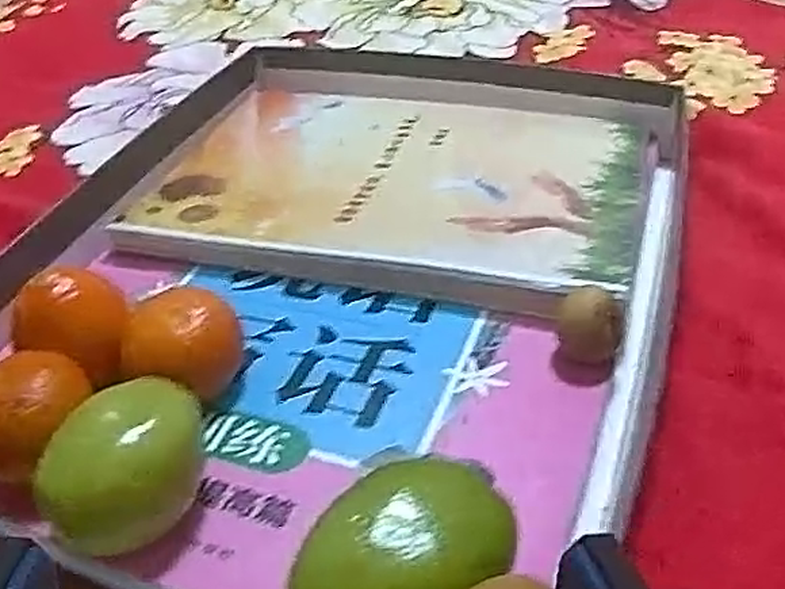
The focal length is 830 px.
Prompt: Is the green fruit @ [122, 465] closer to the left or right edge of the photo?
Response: left

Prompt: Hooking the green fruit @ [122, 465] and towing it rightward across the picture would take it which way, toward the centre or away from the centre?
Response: toward the centre

